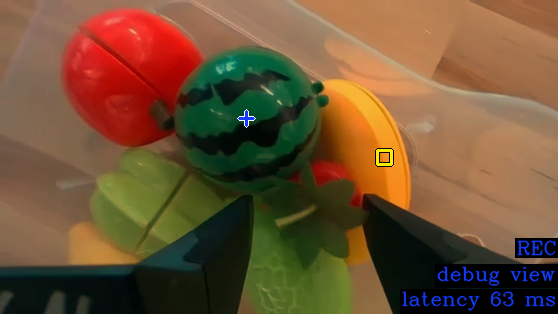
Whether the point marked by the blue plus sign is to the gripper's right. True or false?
False.
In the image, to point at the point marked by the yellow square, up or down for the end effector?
Up.
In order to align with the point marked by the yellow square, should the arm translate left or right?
Right.
